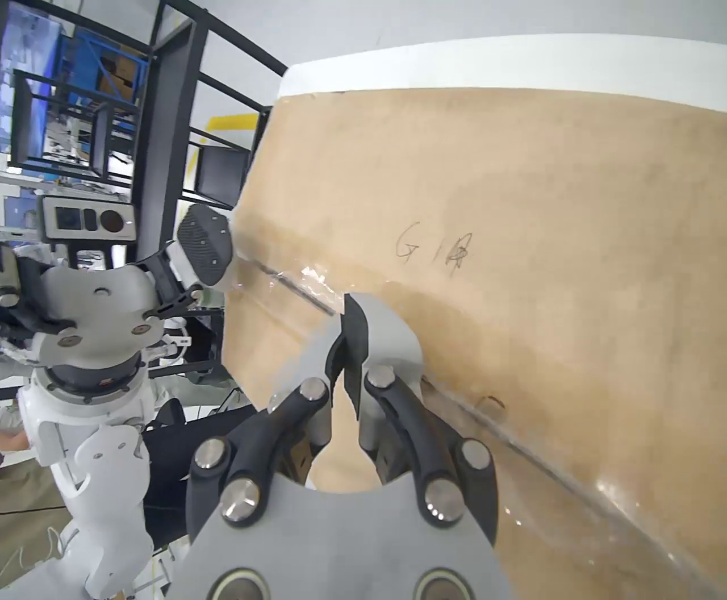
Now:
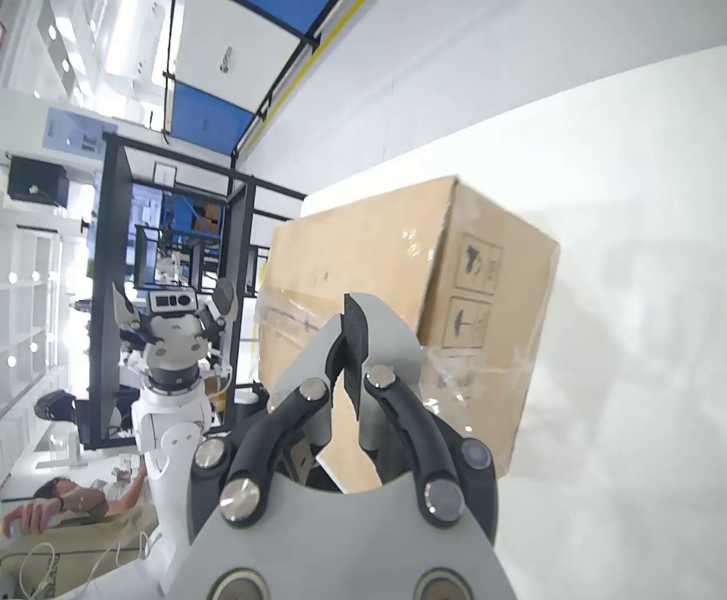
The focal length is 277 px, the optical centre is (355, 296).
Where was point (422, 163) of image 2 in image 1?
[542, 65]
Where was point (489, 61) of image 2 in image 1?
out of view
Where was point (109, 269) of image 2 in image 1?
out of view
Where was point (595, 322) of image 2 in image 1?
out of view
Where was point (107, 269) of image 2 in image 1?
out of view
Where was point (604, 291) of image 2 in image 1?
out of view
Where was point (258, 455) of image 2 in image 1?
on the gripper
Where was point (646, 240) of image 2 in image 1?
out of view
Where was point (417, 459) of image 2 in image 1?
on the gripper
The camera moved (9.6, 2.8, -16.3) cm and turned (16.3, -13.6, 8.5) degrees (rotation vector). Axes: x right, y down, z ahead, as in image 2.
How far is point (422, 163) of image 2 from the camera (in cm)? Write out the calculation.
Match in image 1: (542, 65)
Lens distortion: too large to triangulate
Estimated depth ≈ 39.8 cm
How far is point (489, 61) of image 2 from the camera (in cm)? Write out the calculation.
Match in image 1: out of view, so can't triangulate
Estimated depth ≈ 98.4 cm
